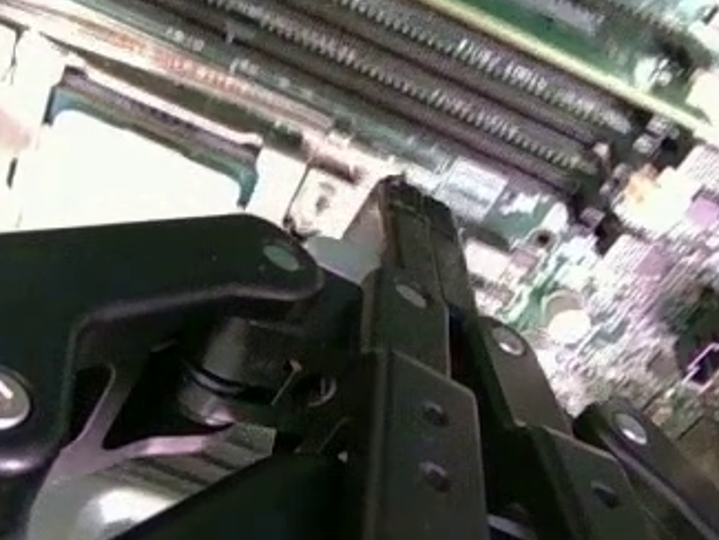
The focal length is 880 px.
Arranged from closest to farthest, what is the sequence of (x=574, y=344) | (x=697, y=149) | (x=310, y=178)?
(x=697, y=149) < (x=310, y=178) < (x=574, y=344)

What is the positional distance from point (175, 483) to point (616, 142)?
14.1 centimetres

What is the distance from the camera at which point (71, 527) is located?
0.751 feet

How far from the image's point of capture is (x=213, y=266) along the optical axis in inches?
4.18

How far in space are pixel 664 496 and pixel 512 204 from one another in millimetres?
78

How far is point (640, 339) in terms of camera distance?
193mm

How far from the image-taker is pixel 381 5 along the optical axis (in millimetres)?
153

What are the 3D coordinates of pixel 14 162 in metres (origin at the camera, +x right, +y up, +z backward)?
(-0.069, 0.022, -0.173)

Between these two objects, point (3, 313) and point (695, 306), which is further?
point (695, 306)

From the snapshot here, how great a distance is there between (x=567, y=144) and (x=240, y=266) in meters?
0.080

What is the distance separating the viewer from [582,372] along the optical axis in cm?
20.0

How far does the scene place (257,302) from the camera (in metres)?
0.107

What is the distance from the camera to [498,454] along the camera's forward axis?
10.6 cm

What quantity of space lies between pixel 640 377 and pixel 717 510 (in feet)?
0.290

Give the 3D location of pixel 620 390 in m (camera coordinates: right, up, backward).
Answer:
(0.060, -0.028, -0.202)

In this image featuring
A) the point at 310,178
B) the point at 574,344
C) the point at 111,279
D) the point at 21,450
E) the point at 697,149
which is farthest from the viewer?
the point at 574,344

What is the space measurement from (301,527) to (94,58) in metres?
0.114

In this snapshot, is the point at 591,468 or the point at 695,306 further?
the point at 695,306

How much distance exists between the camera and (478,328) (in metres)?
0.128

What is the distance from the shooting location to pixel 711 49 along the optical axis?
154 mm

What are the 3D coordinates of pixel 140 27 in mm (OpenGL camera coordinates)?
(-40, 44, -159)

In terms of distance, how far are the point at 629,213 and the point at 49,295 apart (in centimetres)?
10.5

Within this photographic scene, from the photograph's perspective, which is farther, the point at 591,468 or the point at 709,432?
the point at 709,432
